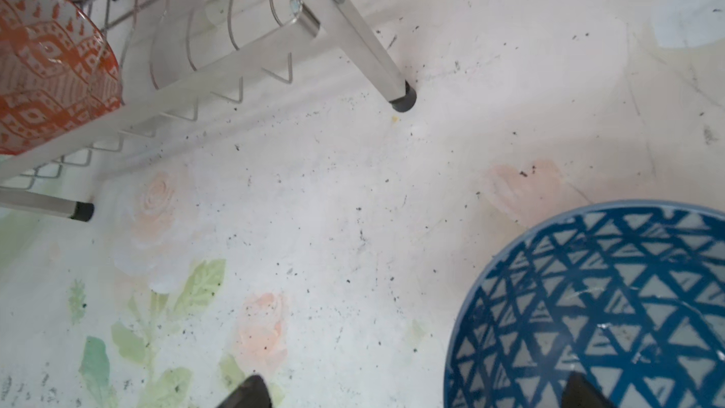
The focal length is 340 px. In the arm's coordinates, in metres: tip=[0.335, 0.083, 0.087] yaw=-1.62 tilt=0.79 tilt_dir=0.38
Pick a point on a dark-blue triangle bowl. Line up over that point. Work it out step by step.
Dark-blue triangle bowl: at (700, 340)
Spot straight below the gripper: (432, 376)
Error right in the image ≈ 0.087 m
Error up in the image ≈ 0.009 m
Image right, in the arm's axes = (cos(yaw), sin(yaw)) = (cos(-1.62), sin(-1.62)) = (-0.049, -0.999)
Image up, in the arm's axes = (-sin(yaw), cos(yaw)) = (0.999, -0.049)
Move = error right * image right + error up * image up = 0.087 * (-0.049, -0.999) + 0.009 * (0.999, -0.049) = (0.005, -0.087) m
Goal = tip + move = (0.335, 0.083) + (0.005, -0.087) = (0.340, -0.004) m
Length of the move = sqrt(0.005^2 + (-0.087)^2) = 0.087 m
Lined up before the move (within 0.02 m)? 0.087 >= 0.02, so no
